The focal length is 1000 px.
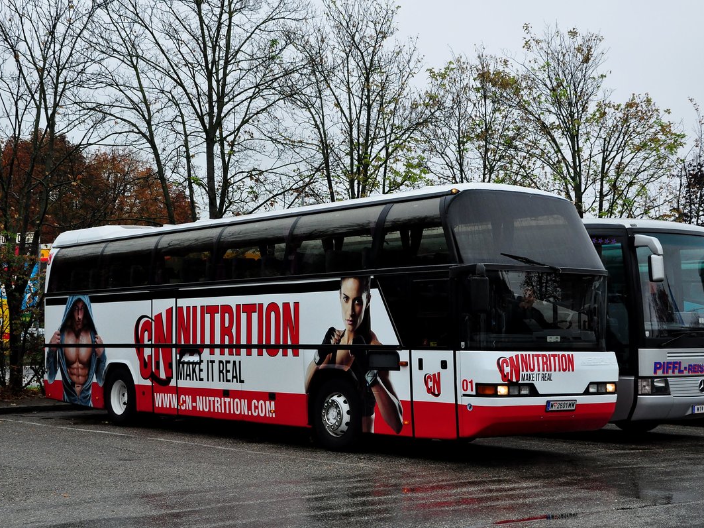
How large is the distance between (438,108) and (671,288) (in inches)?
661

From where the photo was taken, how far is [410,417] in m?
12.5

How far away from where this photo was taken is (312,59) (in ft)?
88.0

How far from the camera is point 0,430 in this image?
16.5 metres

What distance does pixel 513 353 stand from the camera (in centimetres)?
1179

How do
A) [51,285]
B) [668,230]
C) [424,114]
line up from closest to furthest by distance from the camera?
[668,230] < [51,285] < [424,114]

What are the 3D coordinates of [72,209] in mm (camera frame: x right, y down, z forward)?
(-11564, -2274, 41451)

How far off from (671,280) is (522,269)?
375cm

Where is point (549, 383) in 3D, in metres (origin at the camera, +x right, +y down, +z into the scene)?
(2.35, 1.42, 11.96)

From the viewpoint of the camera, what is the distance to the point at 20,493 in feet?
32.3

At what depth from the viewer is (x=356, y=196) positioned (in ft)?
95.1

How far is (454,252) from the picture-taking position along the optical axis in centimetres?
1197

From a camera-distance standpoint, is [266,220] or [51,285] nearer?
[266,220]

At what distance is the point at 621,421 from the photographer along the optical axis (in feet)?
47.0

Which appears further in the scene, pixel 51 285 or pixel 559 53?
pixel 559 53

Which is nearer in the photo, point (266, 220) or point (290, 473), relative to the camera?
point (290, 473)

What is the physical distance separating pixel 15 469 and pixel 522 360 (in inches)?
239

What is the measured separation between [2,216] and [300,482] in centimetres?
1950

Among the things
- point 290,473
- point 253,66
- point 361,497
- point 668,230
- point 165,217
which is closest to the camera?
point 361,497

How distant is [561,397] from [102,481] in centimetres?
540

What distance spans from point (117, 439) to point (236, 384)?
1.98m

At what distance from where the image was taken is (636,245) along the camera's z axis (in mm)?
14385

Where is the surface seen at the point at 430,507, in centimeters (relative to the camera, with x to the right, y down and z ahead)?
(69, 213, 878)
